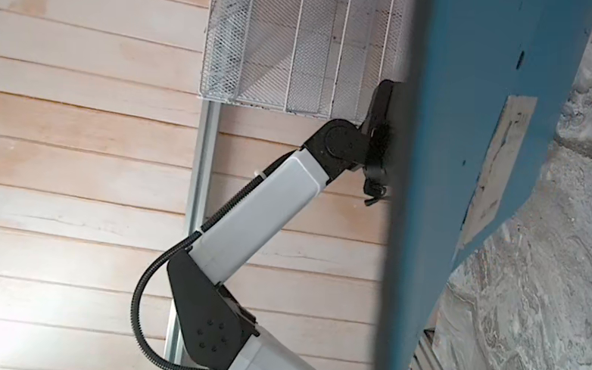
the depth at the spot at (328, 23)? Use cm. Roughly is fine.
73 centimetres
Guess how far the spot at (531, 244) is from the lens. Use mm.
566 millimetres
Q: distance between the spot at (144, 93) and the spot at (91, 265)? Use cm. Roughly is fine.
28 centimetres
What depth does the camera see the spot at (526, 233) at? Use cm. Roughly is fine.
58 centimetres
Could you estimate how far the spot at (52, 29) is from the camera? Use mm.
852 millimetres
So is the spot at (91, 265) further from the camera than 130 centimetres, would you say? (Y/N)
N
